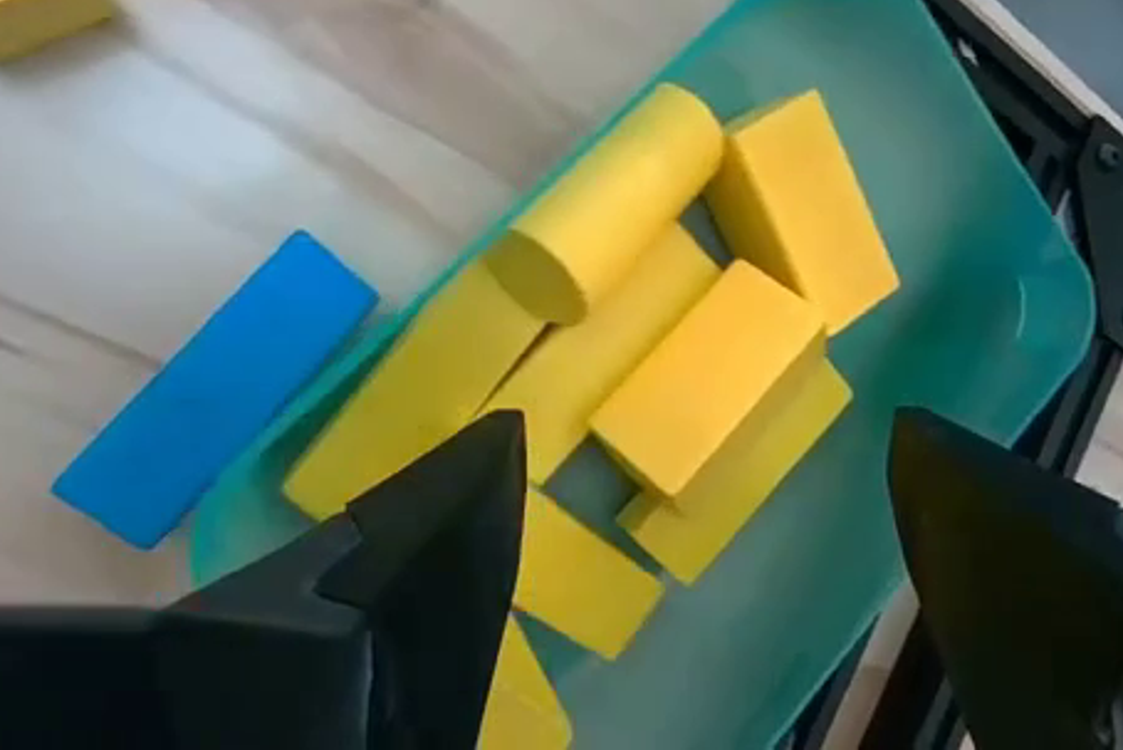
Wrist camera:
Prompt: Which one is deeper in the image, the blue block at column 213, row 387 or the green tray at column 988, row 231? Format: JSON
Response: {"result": "green tray"}

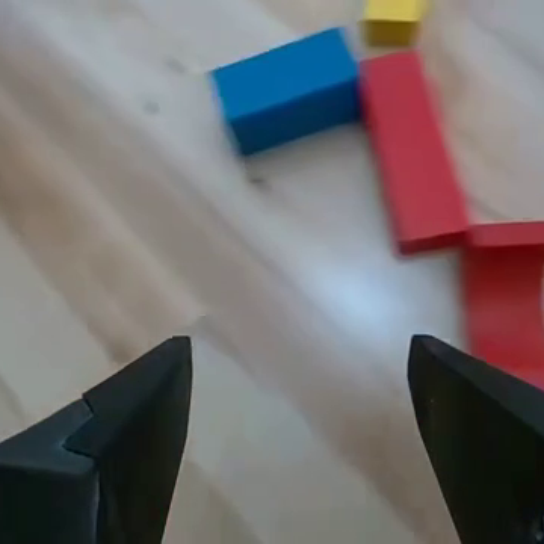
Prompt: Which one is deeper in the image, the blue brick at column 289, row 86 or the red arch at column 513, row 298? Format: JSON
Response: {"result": "blue brick"}

